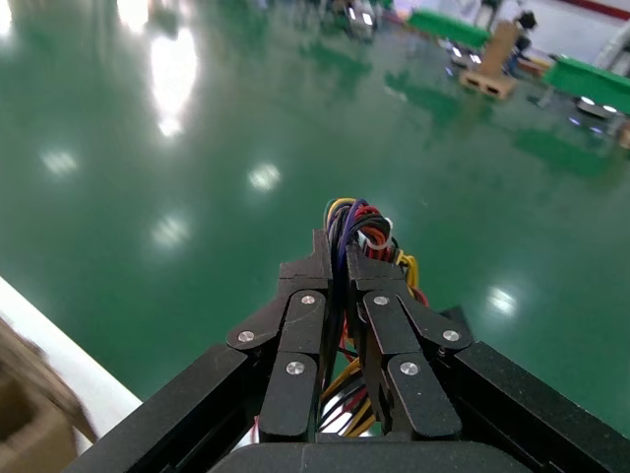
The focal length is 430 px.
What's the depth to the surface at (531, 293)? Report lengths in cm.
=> 227.9 cm.
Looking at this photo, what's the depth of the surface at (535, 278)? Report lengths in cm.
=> 239.5 cm.
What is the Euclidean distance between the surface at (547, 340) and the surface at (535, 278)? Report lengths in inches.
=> 18.6 in.
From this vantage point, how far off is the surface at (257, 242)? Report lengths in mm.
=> 2218 mm.
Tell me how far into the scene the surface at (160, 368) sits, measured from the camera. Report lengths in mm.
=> 1561 mm.
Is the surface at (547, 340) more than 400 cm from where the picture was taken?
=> Nope.
